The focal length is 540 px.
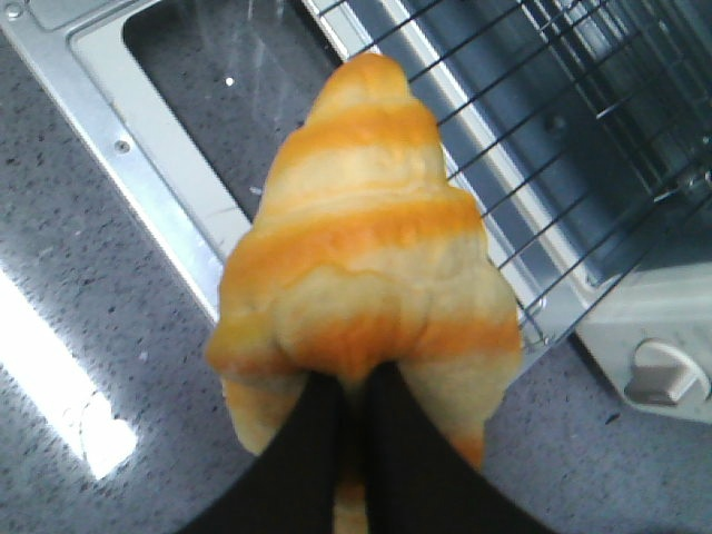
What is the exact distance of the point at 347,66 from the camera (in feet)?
0.453

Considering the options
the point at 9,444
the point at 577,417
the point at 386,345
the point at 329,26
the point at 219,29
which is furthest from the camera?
the point at 577,417

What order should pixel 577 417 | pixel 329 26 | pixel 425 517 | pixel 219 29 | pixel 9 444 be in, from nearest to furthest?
pixel 425 517, pixel 9 444, pixel 329 26, pixel 219 29, pixel 577 417

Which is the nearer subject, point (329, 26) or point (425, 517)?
point (425, 517)

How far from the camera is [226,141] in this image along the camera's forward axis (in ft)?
0.981

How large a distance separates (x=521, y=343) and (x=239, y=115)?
8.78 inches

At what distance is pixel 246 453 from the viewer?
0.278m

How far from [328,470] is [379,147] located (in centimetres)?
7.2

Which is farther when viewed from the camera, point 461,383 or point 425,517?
point 461,383

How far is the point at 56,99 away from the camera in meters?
0.243

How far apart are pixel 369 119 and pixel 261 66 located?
0.689 ft

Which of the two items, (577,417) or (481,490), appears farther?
(577,417)

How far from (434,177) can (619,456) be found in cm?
29.6

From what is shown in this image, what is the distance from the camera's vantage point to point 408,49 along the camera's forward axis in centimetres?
29.1

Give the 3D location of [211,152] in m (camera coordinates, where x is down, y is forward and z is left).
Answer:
(-0.056, 0.296, 0.080)

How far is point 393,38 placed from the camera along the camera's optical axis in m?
0.290

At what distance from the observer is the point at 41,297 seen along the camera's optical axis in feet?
0.858

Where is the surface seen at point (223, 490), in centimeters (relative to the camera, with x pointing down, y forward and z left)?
(11.6, 27.2, 6.8)

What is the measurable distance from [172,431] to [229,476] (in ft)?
0.119

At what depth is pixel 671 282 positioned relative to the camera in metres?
0.249

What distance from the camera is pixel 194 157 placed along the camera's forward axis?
0.840 ft

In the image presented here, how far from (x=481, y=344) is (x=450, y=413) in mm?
17

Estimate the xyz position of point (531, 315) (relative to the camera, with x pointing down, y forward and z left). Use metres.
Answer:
(0.032, 0.294, -0.092)
